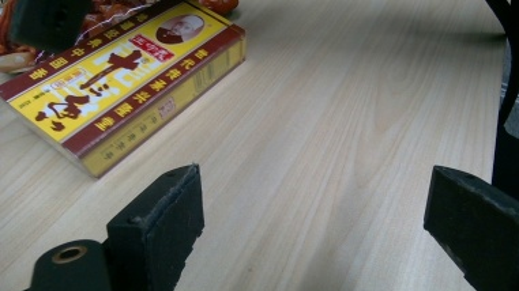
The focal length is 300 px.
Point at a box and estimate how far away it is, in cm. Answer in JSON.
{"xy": [105, 93], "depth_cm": 14.8}
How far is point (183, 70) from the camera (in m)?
0.162
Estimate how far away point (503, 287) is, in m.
0.067
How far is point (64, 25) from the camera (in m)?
0.150
